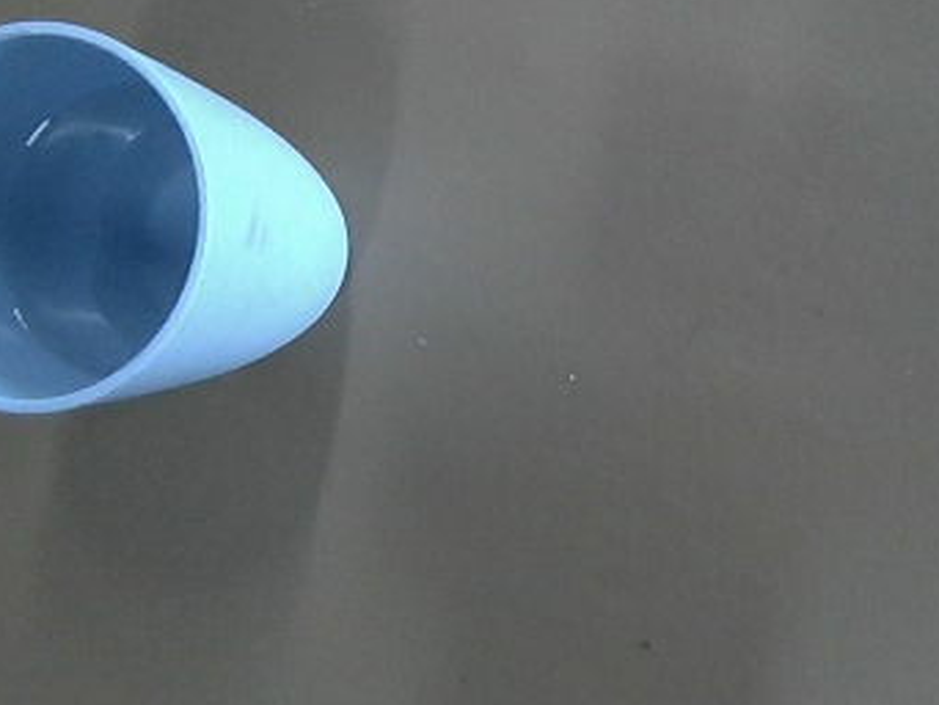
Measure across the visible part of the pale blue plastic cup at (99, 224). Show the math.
Real size ≈ 7.6 cm
Endpoints: (0, 408), (180, 77)
Size in the image = √((180 − 0)² + (408 − 77)²) = 377 px
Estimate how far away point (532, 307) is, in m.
0.347
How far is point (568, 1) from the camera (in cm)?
34.9
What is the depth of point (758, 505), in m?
0.336
